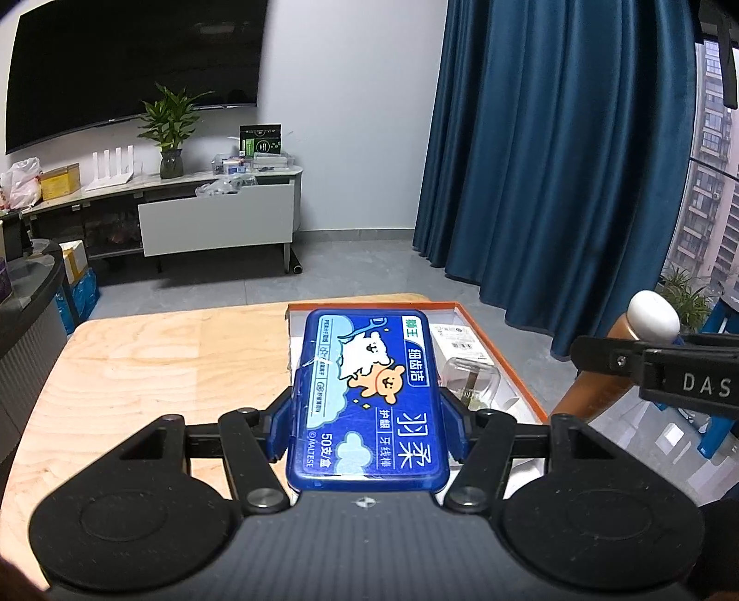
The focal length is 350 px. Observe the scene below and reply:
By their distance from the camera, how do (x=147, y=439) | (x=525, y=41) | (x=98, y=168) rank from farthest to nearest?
(x=98, y=168) → (x=525, y=41) → (x=147, y=439)

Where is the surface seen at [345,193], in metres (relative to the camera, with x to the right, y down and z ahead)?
(-0.118, -0.622, 1.662)

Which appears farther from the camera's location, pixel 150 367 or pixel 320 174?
pixel 320 174

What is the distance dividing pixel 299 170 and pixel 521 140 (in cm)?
87.7

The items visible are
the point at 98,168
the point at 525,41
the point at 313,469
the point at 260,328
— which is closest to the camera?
the point at 313,469

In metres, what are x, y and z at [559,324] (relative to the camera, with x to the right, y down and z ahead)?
(0.665, 0.028, 1.075)

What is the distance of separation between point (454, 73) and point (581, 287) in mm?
1109

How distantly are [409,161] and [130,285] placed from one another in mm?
1467

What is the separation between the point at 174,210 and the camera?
3.320 ft

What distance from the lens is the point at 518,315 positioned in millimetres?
1206

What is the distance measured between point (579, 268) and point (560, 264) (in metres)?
0.10

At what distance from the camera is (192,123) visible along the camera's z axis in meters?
1.07

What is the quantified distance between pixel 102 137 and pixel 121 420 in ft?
4.99

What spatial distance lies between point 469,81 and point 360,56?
20.60 inches

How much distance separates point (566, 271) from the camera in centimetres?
105.2

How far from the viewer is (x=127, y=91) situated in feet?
3.12

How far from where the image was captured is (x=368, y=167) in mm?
1611

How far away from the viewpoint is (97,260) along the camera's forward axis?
120.2 cm

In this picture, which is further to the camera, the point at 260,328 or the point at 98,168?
the point at 98,168

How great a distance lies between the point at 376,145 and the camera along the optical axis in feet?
5.12

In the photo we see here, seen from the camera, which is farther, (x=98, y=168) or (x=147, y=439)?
(x=98, y=168)

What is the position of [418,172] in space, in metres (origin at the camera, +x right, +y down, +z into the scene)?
(0.262, -0.768, 1.708)

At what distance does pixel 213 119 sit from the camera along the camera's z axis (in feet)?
4.07
